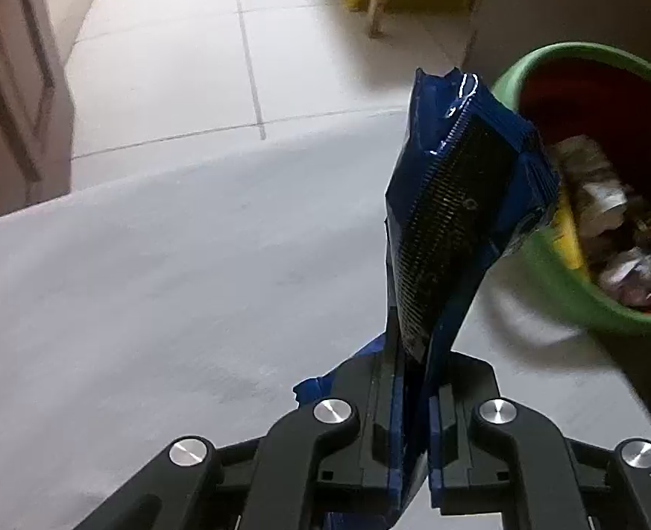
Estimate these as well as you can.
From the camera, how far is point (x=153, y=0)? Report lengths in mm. ~1337 mm.
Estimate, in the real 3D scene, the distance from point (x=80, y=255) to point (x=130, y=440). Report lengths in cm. ~12.7 cm.
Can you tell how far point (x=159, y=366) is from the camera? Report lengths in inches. ~9.7 in.
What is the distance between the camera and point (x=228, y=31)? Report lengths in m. ~1.220 m.
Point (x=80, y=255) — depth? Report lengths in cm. ~27.8 cm.
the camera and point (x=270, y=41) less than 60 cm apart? No.
